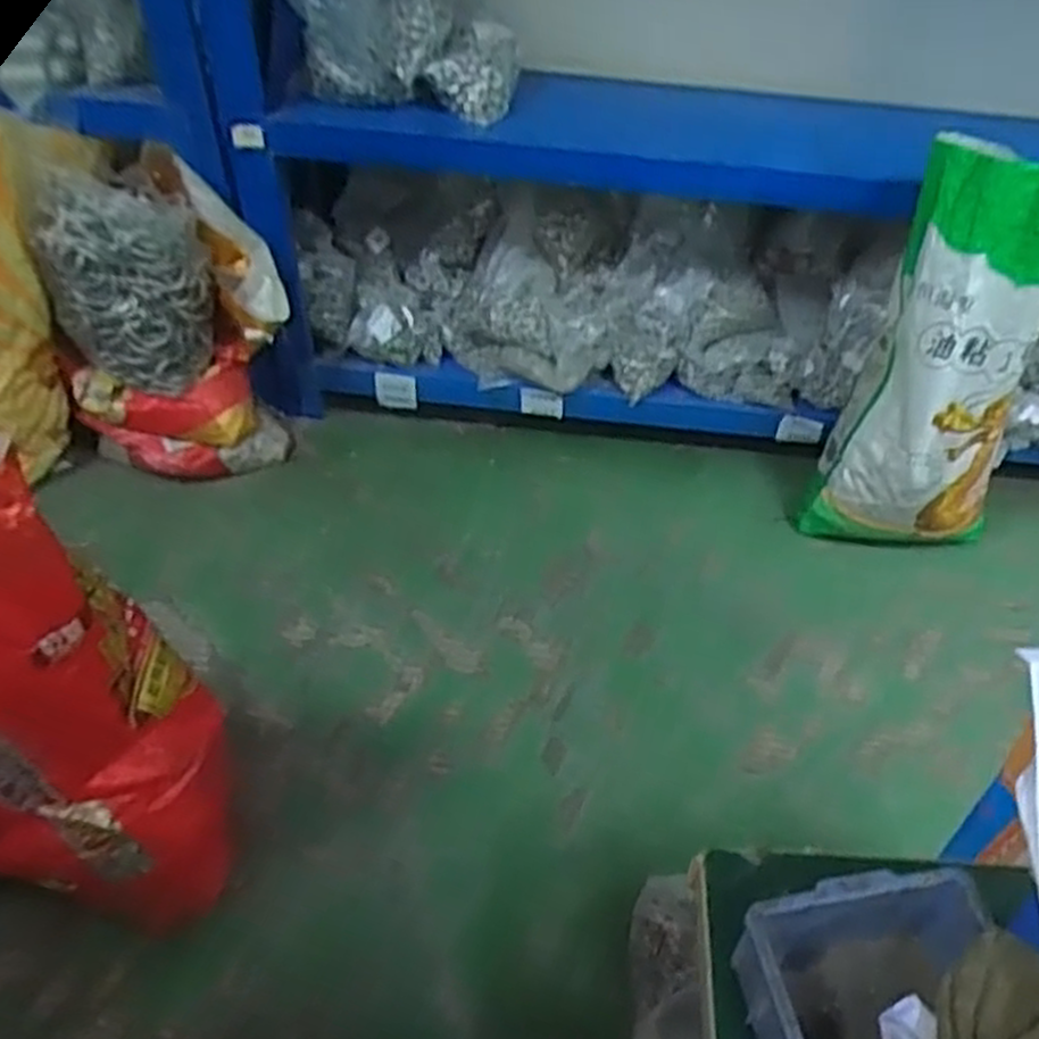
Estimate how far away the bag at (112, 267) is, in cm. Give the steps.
Edges: (123, 179), (123, 387)
Physical size ≈ 31.6 cm
Apparent size = 387 - 179 = 208 px
Focal length ≈ 870 px
Distance from the camera = focal length × physical size / apparent size = 870 × 31.6 / 208 = 132.2 cm
